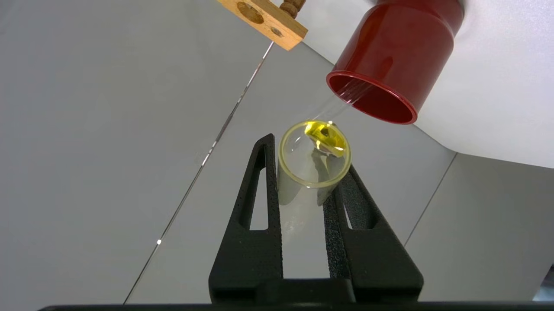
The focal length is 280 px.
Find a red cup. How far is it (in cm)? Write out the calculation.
Location: (395, 55)
Edges: (357, 28), (440, 71)
Size in pixels = √((440 − 357)² + (71 − 28)²) = 93 px
Physical size ≈ 7.5 cm
Distance = focal length × physical size / size in pixels = 280 × 7.5 / 93 = 22.6 cm
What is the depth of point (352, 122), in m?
0.476
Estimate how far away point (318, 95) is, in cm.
45.2
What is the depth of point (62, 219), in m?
0.393
